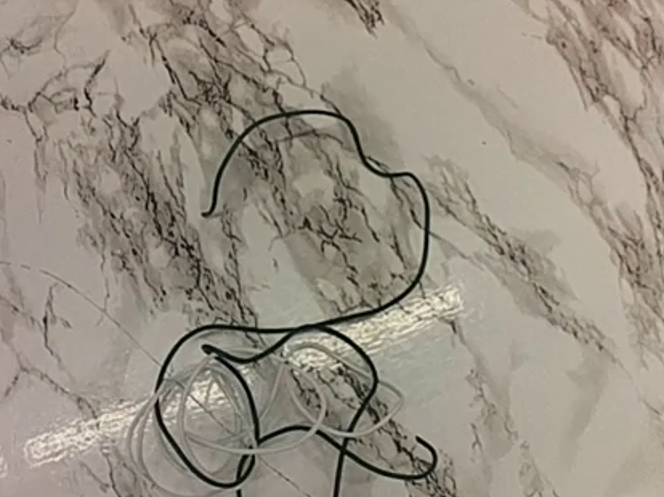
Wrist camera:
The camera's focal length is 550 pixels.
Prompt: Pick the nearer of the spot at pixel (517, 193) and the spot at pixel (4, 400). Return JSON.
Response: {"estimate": "spot at pixel (4, 400)"}

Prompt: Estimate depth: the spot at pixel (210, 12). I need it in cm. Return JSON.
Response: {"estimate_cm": 25.7}

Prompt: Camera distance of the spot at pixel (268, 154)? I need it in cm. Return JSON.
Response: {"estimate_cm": 24.2}

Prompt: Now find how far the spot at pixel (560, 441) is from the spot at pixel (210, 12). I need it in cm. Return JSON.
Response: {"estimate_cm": 26.5}

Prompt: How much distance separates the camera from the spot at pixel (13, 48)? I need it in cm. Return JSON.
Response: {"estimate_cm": 24.2}

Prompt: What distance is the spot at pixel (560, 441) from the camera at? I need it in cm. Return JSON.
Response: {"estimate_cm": 22.5}

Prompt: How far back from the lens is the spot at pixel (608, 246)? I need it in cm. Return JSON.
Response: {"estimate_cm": 25.1}

